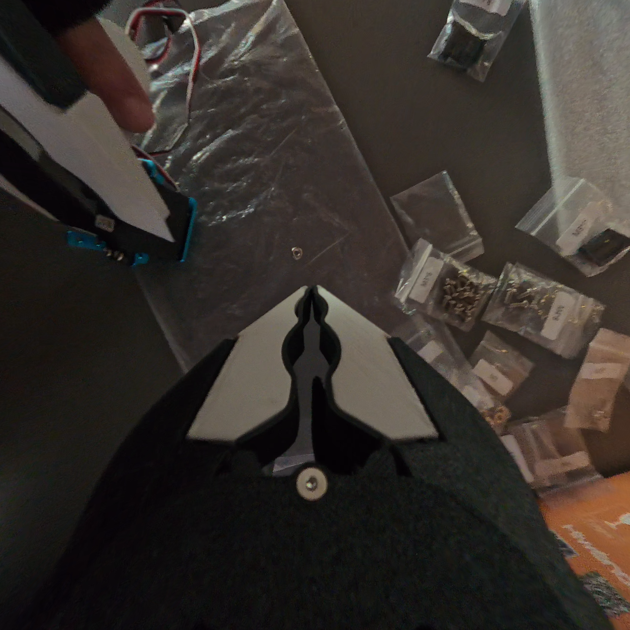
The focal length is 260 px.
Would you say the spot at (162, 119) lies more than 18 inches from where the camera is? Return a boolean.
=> False
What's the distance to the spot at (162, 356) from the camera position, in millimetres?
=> ~186 millimetres.
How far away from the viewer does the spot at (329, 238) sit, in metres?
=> ~0.178 metres.
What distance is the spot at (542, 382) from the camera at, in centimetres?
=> ~17.3 centimetres.
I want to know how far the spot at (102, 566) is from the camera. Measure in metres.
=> ~0.041 metres.
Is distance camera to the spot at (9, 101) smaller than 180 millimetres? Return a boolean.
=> True
